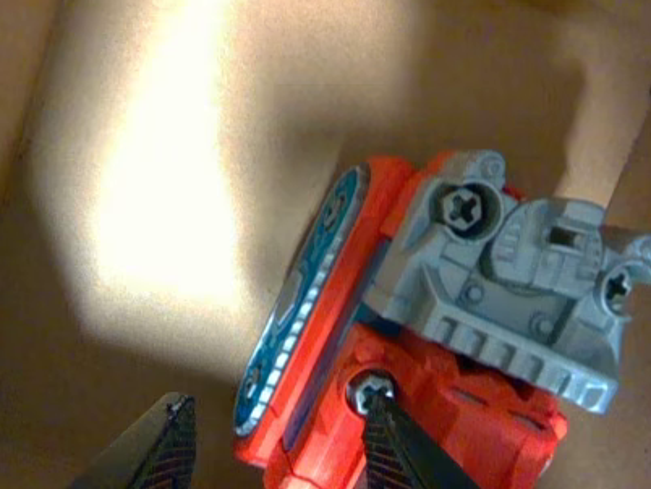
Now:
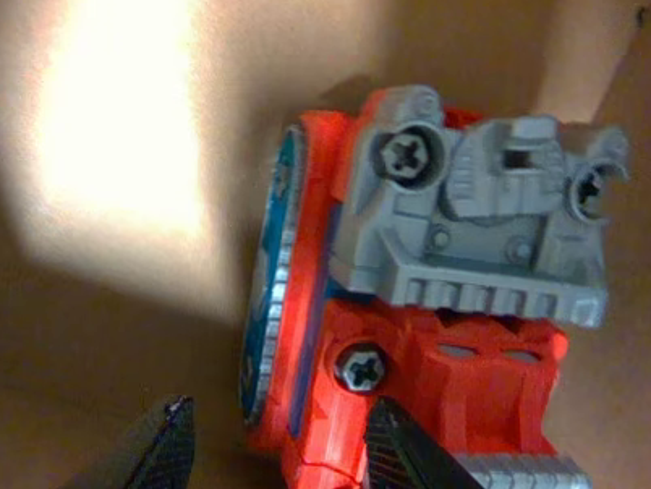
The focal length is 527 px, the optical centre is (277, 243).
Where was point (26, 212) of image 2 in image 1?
[85, 293]
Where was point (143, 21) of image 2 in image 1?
[190, 120]
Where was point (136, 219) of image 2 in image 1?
[184, 296]
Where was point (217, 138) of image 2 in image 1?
[258, 220]
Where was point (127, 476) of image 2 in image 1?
on the gripper
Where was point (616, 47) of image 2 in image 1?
[633, 121]
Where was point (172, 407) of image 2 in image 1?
on the gripper
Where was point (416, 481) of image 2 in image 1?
on the gripper
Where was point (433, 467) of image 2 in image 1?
on the gripper
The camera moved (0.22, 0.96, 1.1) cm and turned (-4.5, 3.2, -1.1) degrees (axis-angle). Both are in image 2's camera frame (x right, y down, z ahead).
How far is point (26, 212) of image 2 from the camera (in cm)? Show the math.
In image 1: (85, 293)
Lens distortion: small
With the camera's turn undone = (85, 293) rotated by (4.5, -3.2, 1.1) degrees = (51, 248)
Shift in y = 248 - 212 = 36 px
Pixels from centre = 248 - 243 = 5 px
Depth = (focal length * move down - pixels from centre * move ahead) / shift = (527 * 0.96 - 5 * 1.1) / 36 = (505.92 - 5.5) / 36 = 500.42 / 36 = 13.9 cm
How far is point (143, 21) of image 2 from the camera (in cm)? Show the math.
In image 1: (190, 120)
Lens distortion: small
With the camera's turn undone = (190, 120) rotated by (4.5, -3.2, 1.1) degrees = (160, 72)
Shift in y = 72 - 21 = 51 px
Pixels from centre = 72 - 243 = -171 px
Depth = (focal length * move down - pixels from centre * move ahead) / shift = (527 * 0.96 - (-171) * 1.1) / 51 = (505.92 - (-188.1)) / 51 = 694.02 / 51 = 13.6 cm
